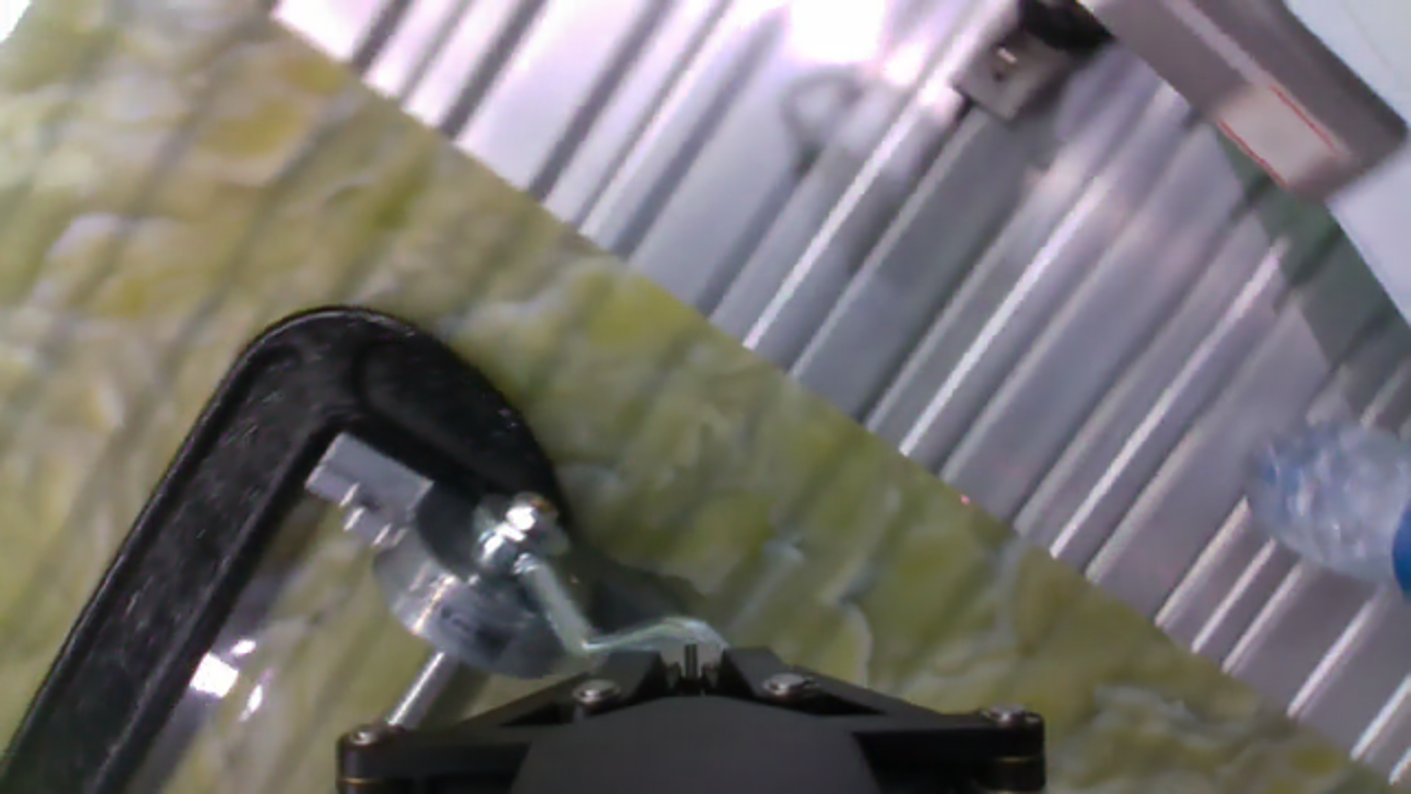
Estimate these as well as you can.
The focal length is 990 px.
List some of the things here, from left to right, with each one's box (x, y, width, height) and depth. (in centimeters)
1. black metal clamp: [0, 307, 567, 487]; 36.4 cm
2. silver metal bracket: [955, 29, 128, 92]; 37.6 cm
3. clear plastic bottle: [1248, 423, 163, 168]; 36.2 cm

